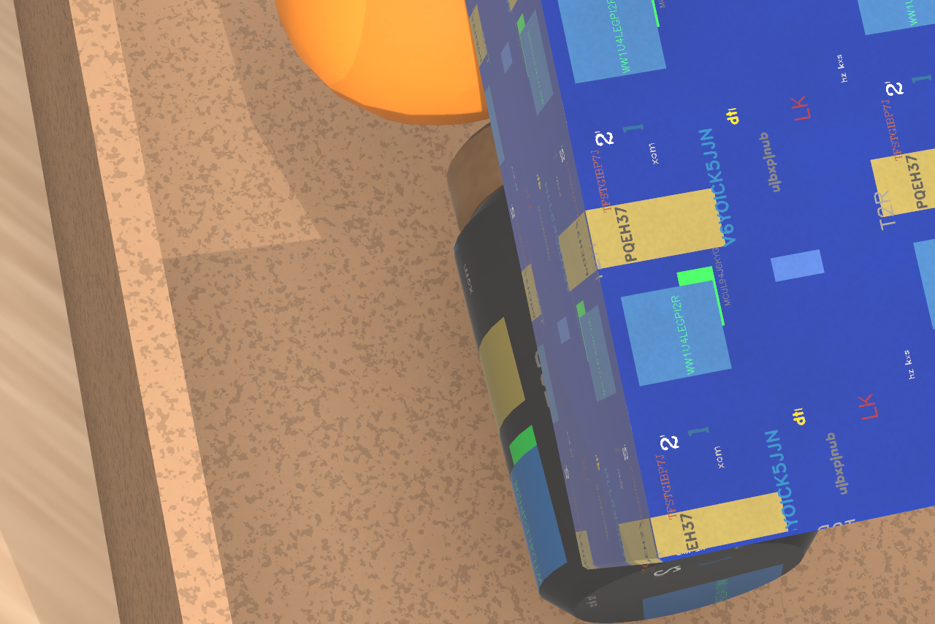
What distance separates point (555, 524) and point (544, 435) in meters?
0.019

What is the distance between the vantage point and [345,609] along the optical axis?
0.444 meters

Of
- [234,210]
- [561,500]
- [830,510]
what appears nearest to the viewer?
[830,510]

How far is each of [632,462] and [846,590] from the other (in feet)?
0.496

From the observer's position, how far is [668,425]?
1.088 ft

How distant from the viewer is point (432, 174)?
0.492 m

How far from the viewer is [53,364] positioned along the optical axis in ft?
1.502

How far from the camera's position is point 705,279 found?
336mm

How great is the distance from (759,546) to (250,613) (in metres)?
0.110

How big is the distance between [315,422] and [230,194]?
2.35 inches

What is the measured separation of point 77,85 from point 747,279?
0.405 ft

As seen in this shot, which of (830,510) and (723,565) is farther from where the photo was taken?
(723,565)

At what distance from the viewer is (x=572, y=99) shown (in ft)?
1.106

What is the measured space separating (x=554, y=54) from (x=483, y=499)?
0.489ft

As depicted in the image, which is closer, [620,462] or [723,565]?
[620,462]

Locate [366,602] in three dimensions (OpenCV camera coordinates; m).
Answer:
(-0.022, 0.063, 0.445)

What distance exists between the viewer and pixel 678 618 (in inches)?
17.99

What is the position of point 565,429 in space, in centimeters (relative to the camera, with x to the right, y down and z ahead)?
(1.8, 2.2, 38.1)

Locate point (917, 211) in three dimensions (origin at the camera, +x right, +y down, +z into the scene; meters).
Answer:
(0.075, -0.017, 0.343)

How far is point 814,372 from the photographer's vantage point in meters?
0.336

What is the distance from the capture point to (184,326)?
1.523 ft

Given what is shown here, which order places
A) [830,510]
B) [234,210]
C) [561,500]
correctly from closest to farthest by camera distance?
1. [830,510]
2. [561,500]
3. [234,210]
